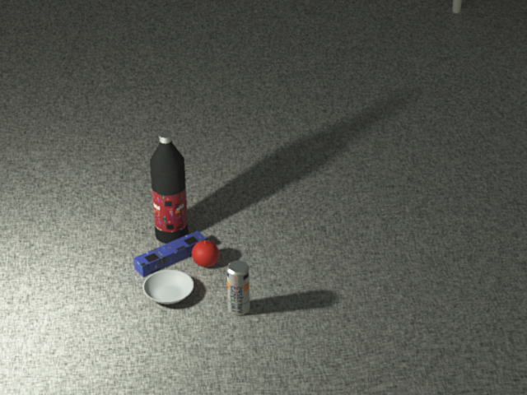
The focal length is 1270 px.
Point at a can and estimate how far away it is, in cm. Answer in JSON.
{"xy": [238, 287], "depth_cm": 301.7}
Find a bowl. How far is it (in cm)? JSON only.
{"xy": [168, 286], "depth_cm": 315.8}
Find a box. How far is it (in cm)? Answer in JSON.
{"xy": [167, 254], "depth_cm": 321.0}
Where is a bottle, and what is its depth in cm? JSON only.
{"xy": [169, 191], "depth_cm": 320.7}
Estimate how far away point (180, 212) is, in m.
3.260
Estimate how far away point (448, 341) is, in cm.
299.0
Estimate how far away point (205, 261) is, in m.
3.190
